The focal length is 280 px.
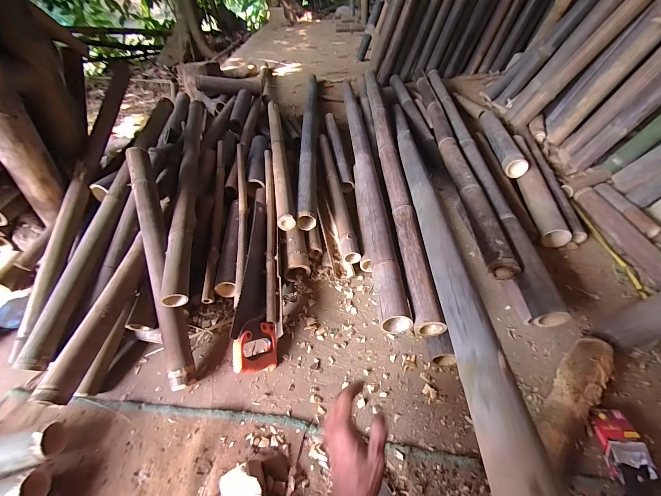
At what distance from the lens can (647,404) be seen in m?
0.564

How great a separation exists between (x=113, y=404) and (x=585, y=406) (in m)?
0.967

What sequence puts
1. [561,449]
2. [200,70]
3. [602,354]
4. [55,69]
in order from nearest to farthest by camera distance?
[561,449], [602,354], [55,69], [200,70]

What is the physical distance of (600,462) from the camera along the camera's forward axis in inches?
19.89

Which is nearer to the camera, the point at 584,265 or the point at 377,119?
the point at 584,265

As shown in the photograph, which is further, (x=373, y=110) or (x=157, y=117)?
(x=373, y=110)

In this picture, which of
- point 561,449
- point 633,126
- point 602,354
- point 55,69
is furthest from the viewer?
point 633,126

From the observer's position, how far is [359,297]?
2.571 feet

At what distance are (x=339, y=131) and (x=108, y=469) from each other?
1402 mm

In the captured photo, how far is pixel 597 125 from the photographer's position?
3.418 feet

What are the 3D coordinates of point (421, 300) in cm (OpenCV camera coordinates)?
(20.1, 11.5, 61.8)

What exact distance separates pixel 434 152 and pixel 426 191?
21.24 inches

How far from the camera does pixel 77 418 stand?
0.597 meters

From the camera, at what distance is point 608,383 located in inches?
22.06

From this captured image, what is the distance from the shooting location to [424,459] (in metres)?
0.531

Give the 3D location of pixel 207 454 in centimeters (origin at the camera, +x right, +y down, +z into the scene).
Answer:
(-24.0, 40.4, 54.8)

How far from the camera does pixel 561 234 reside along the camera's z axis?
0.824 metres

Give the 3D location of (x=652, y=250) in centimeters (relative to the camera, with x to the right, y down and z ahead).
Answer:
(87.2, 0.7, 75.9)

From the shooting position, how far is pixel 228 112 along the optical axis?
1.365m

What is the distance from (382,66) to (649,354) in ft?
5.974

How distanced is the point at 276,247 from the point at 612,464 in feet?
2.695

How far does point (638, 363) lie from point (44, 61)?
1550mm

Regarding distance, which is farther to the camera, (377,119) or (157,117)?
(377,119)
